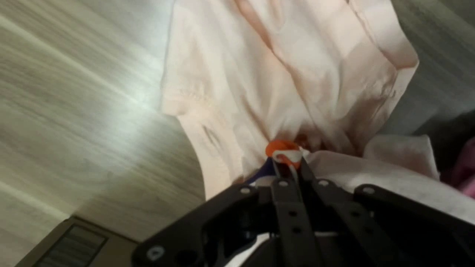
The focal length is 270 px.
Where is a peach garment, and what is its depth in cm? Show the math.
Location: (287, 68)
Endpoints: (162, 99), (399, 99)
Size in the image = 399 − 162 = 237 px
Actual size ≈ 16.2 cm
Depth = focal length × actual size ÷ size in the image = 270 × 16.2 ÷ 237 = 18.5 cm
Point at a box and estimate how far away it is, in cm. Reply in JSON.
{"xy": [79, 244], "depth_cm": 26.2}
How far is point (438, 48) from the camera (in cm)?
18.9
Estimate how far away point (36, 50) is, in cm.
22.0
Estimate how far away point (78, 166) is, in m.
0.261
